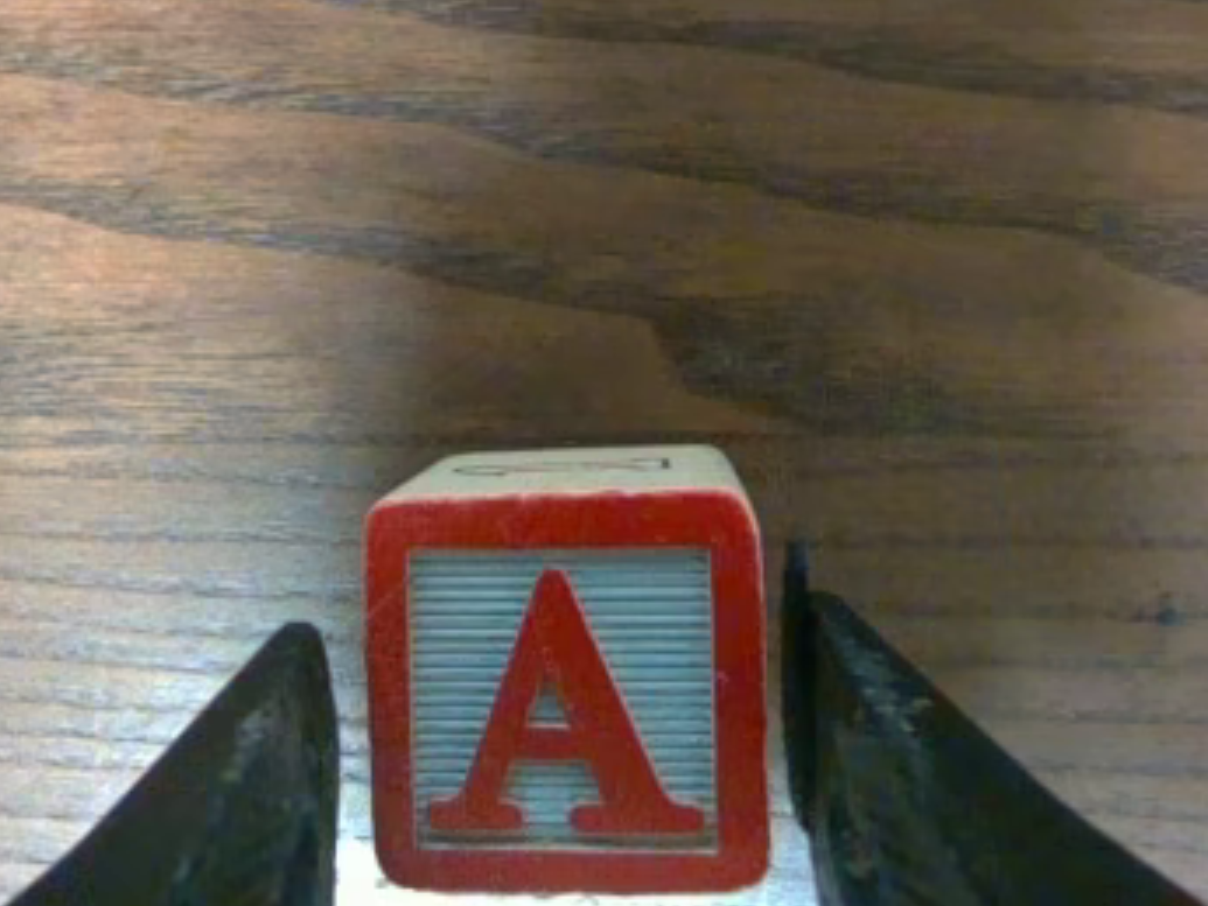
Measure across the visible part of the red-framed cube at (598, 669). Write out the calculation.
True size ≈ 2.9 cm
Edge pixels: (370, 674), (762, 667)
Size in pixels = sqrt((762 - 370)^2 + (674 - 667)^2) = 392 px
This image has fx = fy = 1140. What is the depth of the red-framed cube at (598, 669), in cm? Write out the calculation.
Distance = focal length * true size / size in pixels = 1140 * 2.9 / 392 = 8.4 cm
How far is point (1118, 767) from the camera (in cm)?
10.8
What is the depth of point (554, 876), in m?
0.083
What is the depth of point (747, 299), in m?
0.113
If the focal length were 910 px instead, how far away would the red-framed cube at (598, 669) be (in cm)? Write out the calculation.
Distance = focal length * true size / size in pixels = 910 * 2.9 / 392 = 6.7 cm
